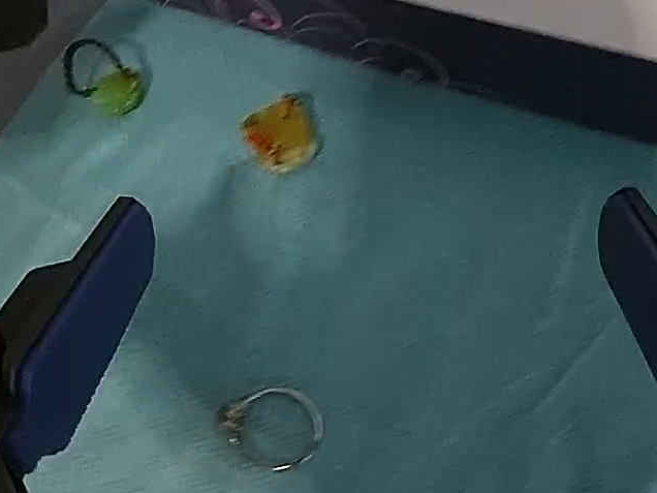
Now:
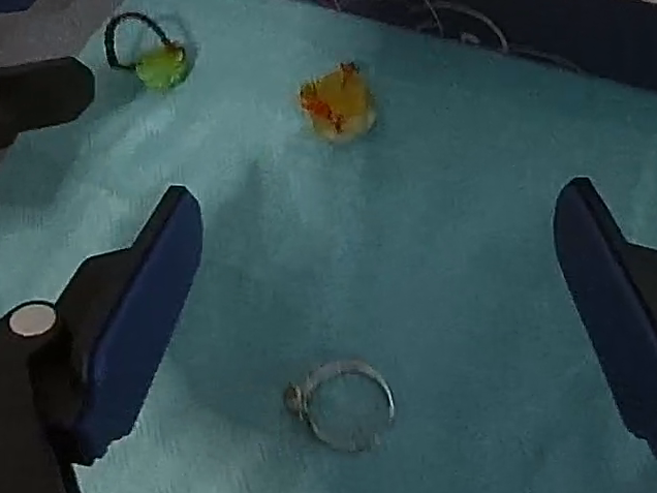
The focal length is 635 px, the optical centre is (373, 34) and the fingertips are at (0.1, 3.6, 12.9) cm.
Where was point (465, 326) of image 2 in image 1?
[391, 355]
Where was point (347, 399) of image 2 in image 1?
[276, 421]
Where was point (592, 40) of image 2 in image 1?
[528, 80]
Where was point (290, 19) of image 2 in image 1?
[240, 48]
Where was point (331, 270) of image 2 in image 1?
[266, 296]
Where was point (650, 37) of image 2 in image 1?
[591, 77]
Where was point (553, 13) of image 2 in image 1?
[494, 52]
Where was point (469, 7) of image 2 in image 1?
[411, 44]
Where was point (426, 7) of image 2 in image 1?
[370, 42]
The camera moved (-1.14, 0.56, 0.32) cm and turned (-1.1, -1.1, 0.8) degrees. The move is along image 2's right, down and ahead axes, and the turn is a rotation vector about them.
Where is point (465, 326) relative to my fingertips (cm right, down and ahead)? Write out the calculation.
In image 1: (391, 355)
Lens distortion: too large to triangulate
Depth by eye ≈ 11.8 cm
Right of the camera ≈ 1.9 cm
Down from the camera ≈ 5.9 cm
From the fingertips = (right, down, depth) - fingertips = (1.9, 5.9, 11.8) - (0.1, 3.6, 12.9) = (1.8, 2.3, -1.1) cm
Between the fingers? no
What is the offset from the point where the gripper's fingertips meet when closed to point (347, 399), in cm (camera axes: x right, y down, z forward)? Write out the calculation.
In image 1: (276, 421)
Lens distortion: too large to triangulate
Depth by eye ≈ 11.2 cm
Right of the camera ≈ -0.5 cm
Down from the camera ≈ 7.3 cm
From the fingertips = (right, down, depth) - fingertips = (-0.5, 7.3, 11.2) - (0.1, 3.6, 12.9) = (-0.6, 3.7, -1.7) cm
Between the fingers? no
